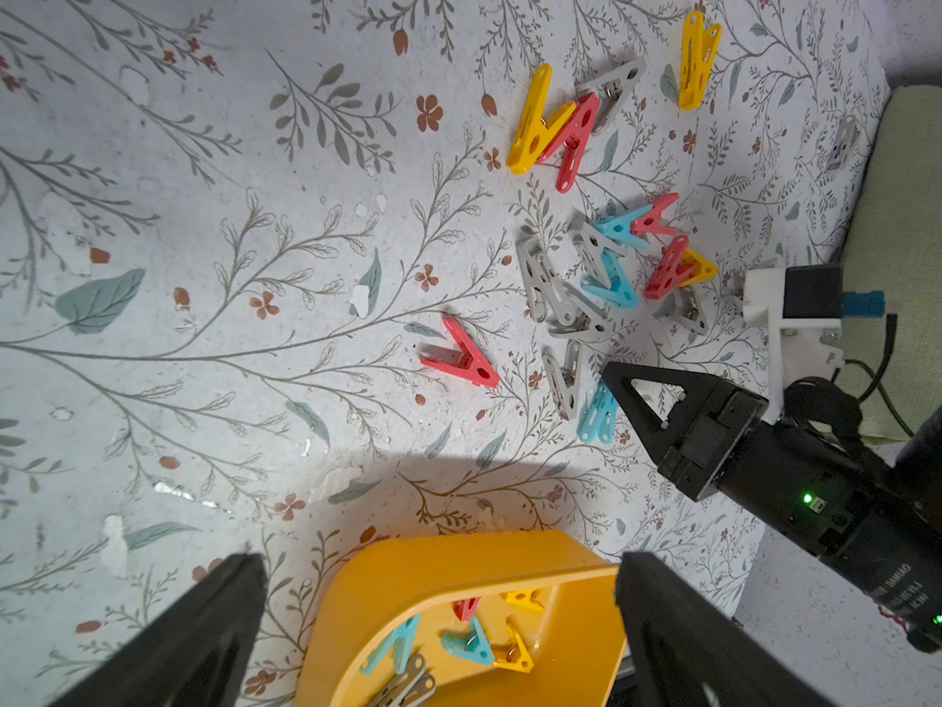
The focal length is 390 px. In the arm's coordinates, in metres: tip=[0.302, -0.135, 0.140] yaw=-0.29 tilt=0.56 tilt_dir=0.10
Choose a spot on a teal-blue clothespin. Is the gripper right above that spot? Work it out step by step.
Teal-blue clothespin: pixel (473, 649)
Spot straight below the gripper: (322, 391)
Gap right in the picture ≈ 0.088 m
Gap up in the picture ≈ -0.203 m
Picture right, in the arm's axes = (cos(yaw), sin(yaw)) = (cos(-0.29), sin(-0.29)) = (0.958, -0.286)
Picture up, in the arm's axes = (-sin(yaw), cos(yaw)) = (0.286, 0.958)
Move = gap right * picture right + gap up * picture up = 0.088 * (0.958, -0.286) + (-0.203) * (0.286, 0.958) = (0.026, -0.220) m
New position = tip + move = (0.302, -0.135) + (0.026, -0.220) = (0.328, -0.355) m
Length of the move = sqrt(0.026^2 + (-0.220)^2) = 0.222 m
Lined up (within 0.02 m)? 0.222 >= 0.02, so no
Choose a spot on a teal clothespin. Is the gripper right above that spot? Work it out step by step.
Teal clothespin: pixel (398, 646)
Spot straight below the gripper: (322, 391)
Gap right in the picture ≈ 0.032 m
Gap up in the picture ≈ -0.170 m
Picture right, in the arm's axes = (cos(yaw), sin(yaw)) = (cos(-0.29), sin(-0.29)) = (0.958, -0.286)
Picture up, in the arm's axes = (-sin(yaw), cos(yaw)) = (0.286, 0.958)
Move = gap right * picture right + gap up * picture up = 0.032 * (0.958, -0.286) + (-0.170) * (0.286, 0.958) = (-0.018, -0.172) m
New position = tip + move = (0.302, -0.135) + (-0.018, -0.172) = (0.284, -0.307) m
Length of the move = sqrt((-0.018)^2 + (-0.172)^2) = 0.173 m
Lined up (within 0.02 m)? 0.173 >= 0.02, so no
